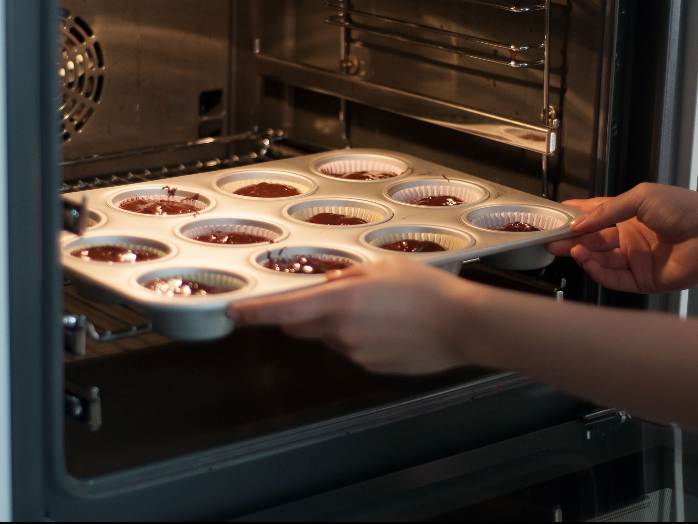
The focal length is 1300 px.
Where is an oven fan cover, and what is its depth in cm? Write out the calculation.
Pixel: (79, 73)
Opposite edges: (77, 16), (79, 132)
Span in the image = √((79 − 77)² + (132 − 16)²) = 116 px
True span ≈ 9.2 cm
Distance from the camera = focal length × true span / span in the image = 1300 × 9.2 / 116 = 103.1 cm
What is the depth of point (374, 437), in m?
0.841
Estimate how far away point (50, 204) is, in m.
0.702
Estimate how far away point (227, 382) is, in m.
0.923
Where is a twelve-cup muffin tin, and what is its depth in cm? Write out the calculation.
Pixel: (298, 233)
Opposite edges: (64, 257), (574, 208)
Span in the image = √((574 − 64)² + (257 − 208)²) = 512 px
True span ≈ 35.6 cm
Distance from the camera = focal length × true span / span in the image = 1300 × 35.6 / 512 = 90.4 cm
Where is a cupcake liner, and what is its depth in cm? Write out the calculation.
Pixel: (196, 277)
Opposite edges: (137, 279), (246, 283)
Span in the image = √((246 − 137)² + (283 − 279)²) = 109 px
True span ≈ 6.9 cm
Distance from the camera = focal length × true span / span in the image = 1300 × 6.9 / 109 = 82.3 cm
